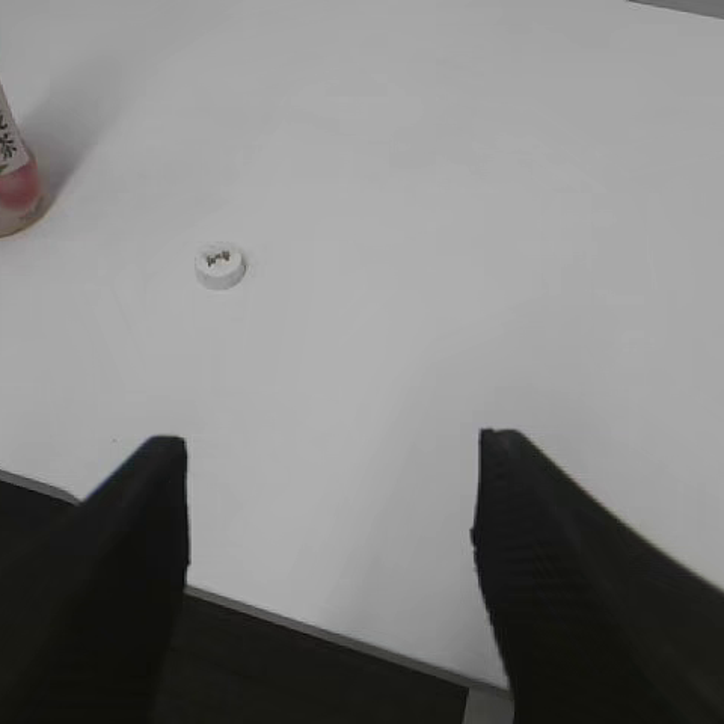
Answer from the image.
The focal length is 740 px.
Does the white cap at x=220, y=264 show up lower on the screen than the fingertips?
no

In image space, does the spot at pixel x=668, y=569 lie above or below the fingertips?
below

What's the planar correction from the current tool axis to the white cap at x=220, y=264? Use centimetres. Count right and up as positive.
(-6, -7)

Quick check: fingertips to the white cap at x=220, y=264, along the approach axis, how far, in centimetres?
32

